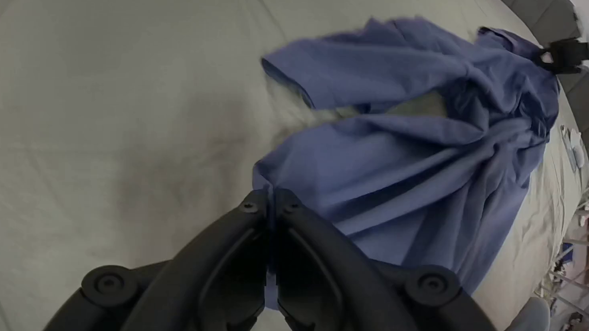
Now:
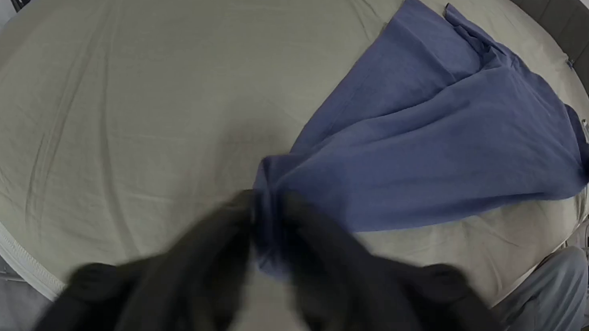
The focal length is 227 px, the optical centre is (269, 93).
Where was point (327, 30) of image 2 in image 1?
[185, 106]
